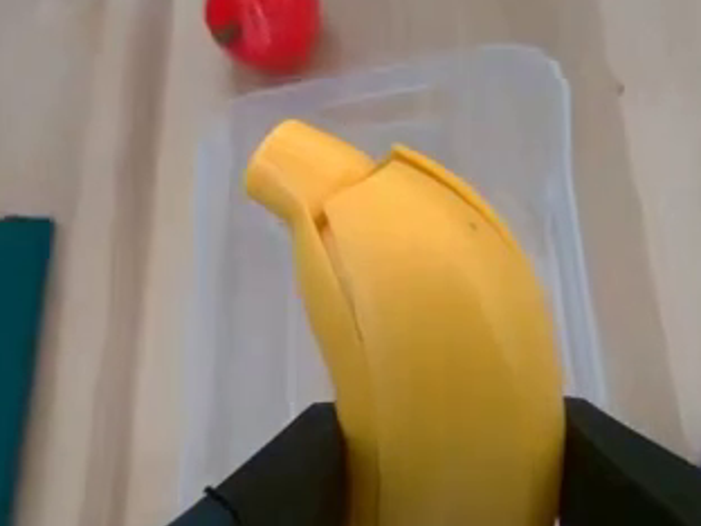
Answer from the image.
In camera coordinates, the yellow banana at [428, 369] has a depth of 9.1 cm.
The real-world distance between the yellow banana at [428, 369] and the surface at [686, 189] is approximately 26.3 cm.
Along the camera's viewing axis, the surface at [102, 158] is 40.9 cm out.
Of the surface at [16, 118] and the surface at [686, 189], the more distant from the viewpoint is the surface at [16, 118].
